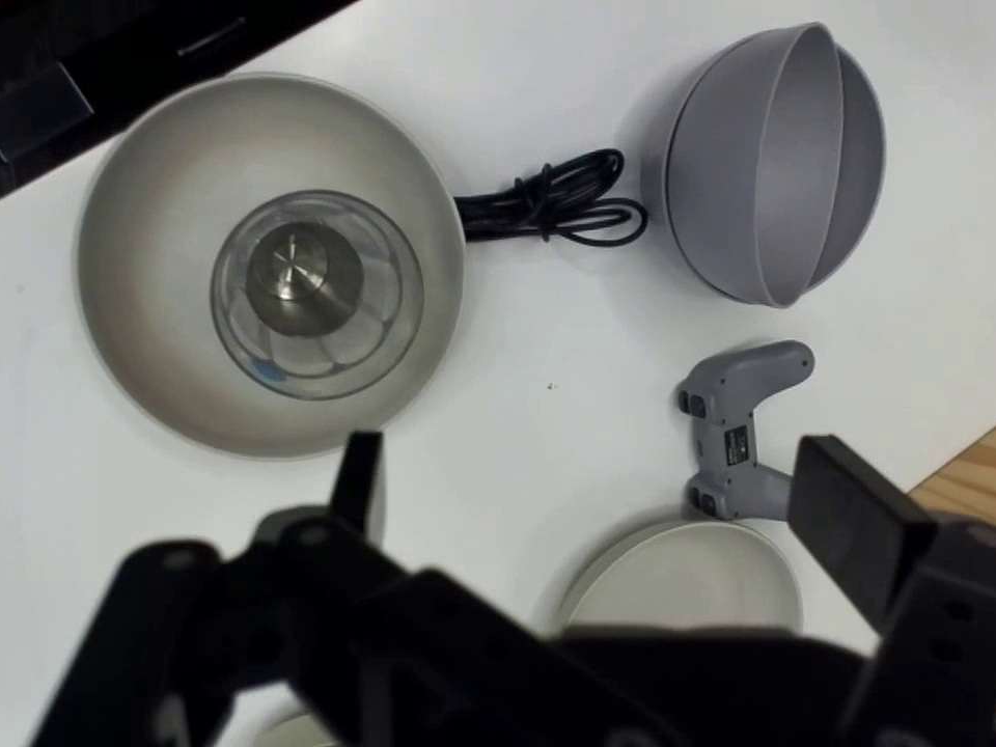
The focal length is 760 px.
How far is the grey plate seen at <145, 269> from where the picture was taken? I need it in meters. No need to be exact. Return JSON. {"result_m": 0.45}
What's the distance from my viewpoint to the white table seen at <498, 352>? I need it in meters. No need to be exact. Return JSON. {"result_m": 0.54}
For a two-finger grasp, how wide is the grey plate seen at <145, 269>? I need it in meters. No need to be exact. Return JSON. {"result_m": 0.22}
